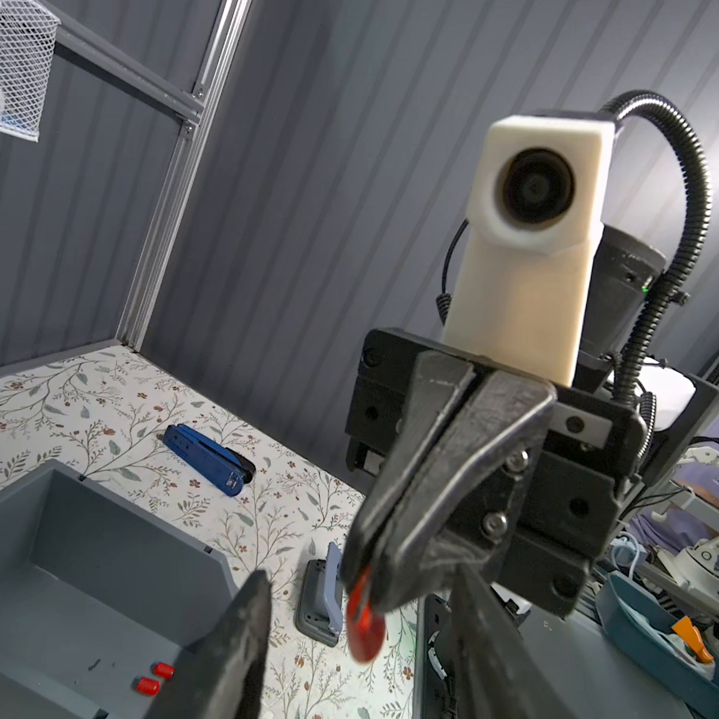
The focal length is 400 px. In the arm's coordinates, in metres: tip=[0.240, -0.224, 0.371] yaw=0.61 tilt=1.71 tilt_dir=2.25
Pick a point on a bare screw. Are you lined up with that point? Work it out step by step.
Bare screw: at (495, 522)
Spot straight below the gripper: (354, 586)
Error right in the image ≈ 0.045 m
Error up in the image ≈ 0.033 m
Image right, in the arm's axes = (cos(yaw), sin(yaw)) = (cos(0.61), sin(0.61)) = (0.820, 0.573)
Image up, in the arm's axes = (-sin(yaw), cos(yaw)) = (-0.573, 0.820)
Move = error right × image right + error up × image up = 0.045 × (0.820, 0.573) + 0.033 × (-0.573, 0.820) = (0.018, 0.053) m
New position = tip + move = (0.240, -0.224) + (0.018, 0.053) = (0.258, -0.171) m
Length of the move = √(0.018² + 0.053²) = 0.056 m
Lined up (within 0.02 m)? 0.056 ≥ 0.02, so no
